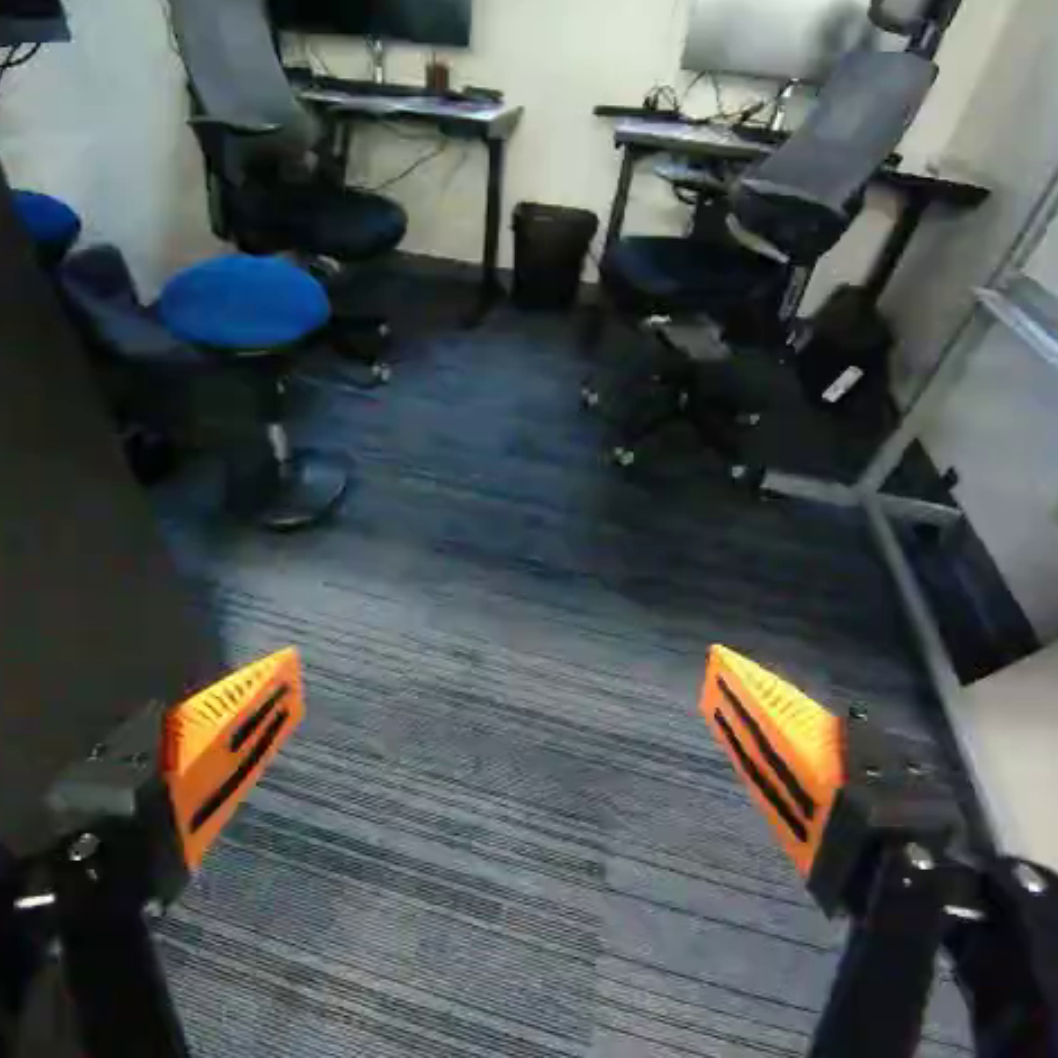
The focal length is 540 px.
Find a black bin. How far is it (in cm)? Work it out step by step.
Position in the image: (551, 252)
Edges: (515, 257), (585, 257)
Apparent span = 585 - 515 = 70 px
Physical span: about 31.8 cm
Distance from the camera = focal length * physical span / apparent span = 540 * 31.8 / 70 = 245.3 cm
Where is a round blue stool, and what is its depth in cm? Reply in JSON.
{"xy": [243, 304], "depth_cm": 104.2}
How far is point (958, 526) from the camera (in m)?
1.494
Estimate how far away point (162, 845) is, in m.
0.115
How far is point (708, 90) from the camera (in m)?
2.059
